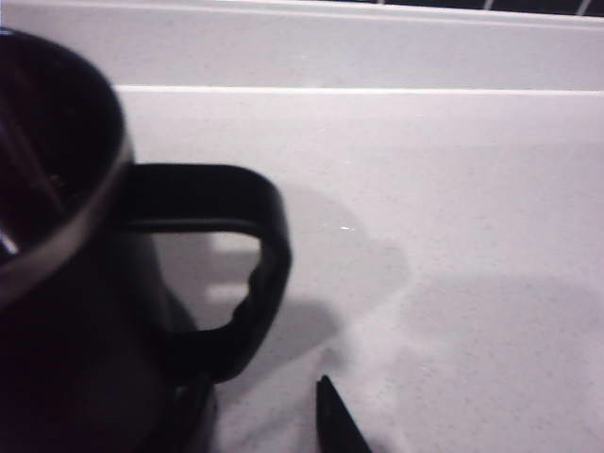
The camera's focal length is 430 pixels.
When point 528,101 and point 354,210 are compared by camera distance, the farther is point 528,101.
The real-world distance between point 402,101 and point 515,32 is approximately 8.9 centimetres.
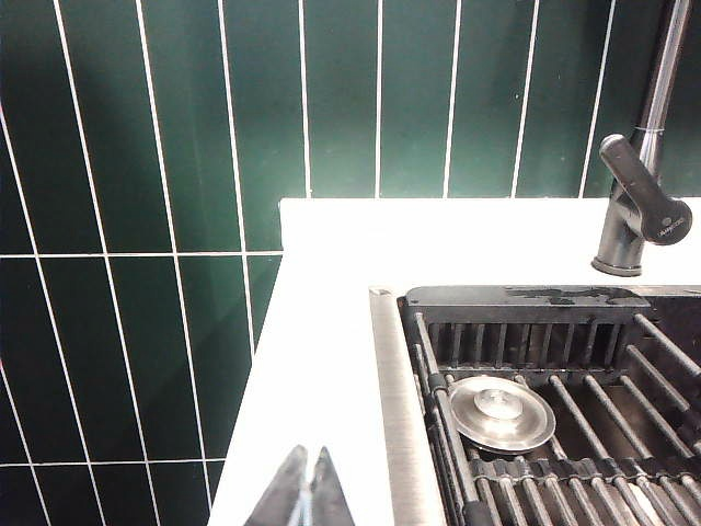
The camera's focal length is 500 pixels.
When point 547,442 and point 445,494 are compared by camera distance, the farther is point 547,442.
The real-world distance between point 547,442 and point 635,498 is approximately 6.6 centimetres.
